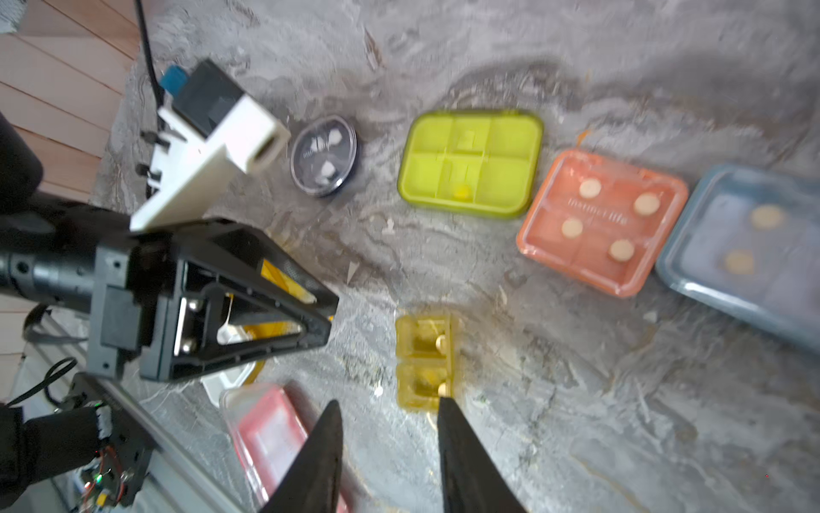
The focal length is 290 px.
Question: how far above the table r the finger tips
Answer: about 12.3 centimeters

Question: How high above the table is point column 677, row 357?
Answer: about 0.0 centimeters

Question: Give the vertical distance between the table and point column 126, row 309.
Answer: about 14.8 centimeters

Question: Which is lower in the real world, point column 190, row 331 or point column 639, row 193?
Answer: point column 639, row 193

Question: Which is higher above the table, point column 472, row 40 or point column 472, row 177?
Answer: point column 472, row 177

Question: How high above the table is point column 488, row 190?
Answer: about 2.0 centimeters

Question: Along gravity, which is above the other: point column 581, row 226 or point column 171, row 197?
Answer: point column 171, row 197

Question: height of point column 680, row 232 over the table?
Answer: about 2.1 centimeters

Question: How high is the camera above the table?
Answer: about 21.7 centimeters

